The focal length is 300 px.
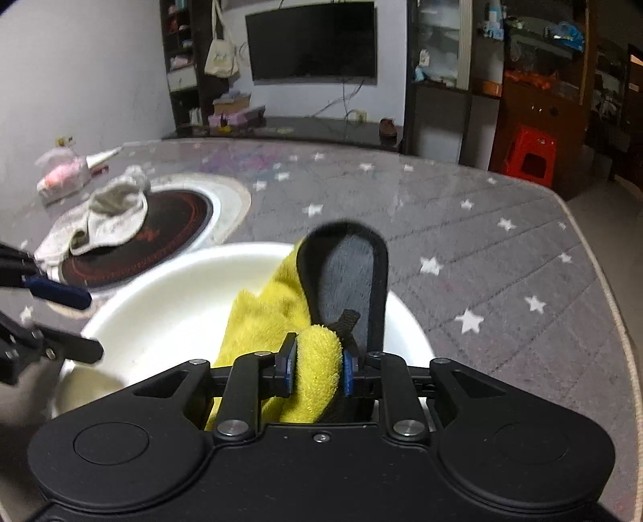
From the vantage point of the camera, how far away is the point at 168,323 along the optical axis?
0.20 m

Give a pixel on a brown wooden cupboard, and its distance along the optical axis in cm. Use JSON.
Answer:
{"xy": [540, 96], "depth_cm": 142.0}

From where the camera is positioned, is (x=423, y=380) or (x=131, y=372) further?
(x=131, y=372)

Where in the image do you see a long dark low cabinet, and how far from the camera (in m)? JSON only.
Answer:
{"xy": [281, 130], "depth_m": 1.966}

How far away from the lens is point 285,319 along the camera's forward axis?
0.504ft

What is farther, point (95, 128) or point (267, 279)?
point (95, 128)

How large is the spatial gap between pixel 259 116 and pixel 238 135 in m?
0.47

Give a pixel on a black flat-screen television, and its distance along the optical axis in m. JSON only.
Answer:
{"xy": [311, 42], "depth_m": 1.801}

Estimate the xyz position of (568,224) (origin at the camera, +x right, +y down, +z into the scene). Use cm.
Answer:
(35.6, -6.0, 32.2)

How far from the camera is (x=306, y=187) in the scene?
39.3 cm

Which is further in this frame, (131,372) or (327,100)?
(327,100)

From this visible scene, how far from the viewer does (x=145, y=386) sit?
69 millimetres

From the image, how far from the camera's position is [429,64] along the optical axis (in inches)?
54.75

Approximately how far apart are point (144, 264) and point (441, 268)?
30.0 centimetres

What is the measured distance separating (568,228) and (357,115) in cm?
211.7

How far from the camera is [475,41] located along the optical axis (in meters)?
1.18

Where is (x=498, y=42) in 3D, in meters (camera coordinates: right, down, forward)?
(1.145, -1.447, 1.278)

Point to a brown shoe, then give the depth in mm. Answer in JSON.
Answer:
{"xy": [388, 126], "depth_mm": 1746}

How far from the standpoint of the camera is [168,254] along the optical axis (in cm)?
29.6

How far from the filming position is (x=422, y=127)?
73.45 inches

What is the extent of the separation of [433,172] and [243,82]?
246.0cm

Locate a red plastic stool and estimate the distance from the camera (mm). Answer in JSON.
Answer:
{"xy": [530, 156], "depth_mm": 1490}

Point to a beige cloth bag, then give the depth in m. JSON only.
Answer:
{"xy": [220, 56], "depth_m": 1.963}
